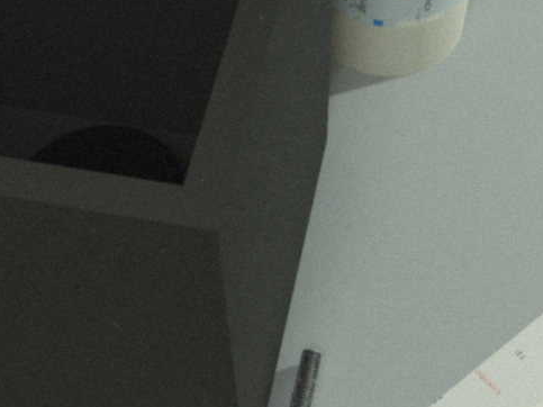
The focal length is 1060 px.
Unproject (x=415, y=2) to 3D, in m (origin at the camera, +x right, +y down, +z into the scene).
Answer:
(0.075, -0.105, 0.553)

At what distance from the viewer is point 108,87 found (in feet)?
1.83

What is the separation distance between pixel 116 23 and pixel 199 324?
0.22 m

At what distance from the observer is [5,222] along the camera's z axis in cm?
30.7

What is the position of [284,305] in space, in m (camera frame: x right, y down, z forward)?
(0.006, 0.048, 0.496)

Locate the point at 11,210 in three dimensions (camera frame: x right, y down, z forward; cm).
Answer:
(-7.4, 0.2, 30.1)

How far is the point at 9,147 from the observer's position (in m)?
0.57

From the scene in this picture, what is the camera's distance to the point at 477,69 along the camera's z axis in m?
0.60

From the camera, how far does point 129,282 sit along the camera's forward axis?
1.059ft

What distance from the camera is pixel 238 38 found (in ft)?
1.06

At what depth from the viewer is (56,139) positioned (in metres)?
0.53

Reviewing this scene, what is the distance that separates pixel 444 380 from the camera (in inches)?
19.59

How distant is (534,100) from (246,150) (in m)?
0.32

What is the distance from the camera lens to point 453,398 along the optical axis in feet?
1.61
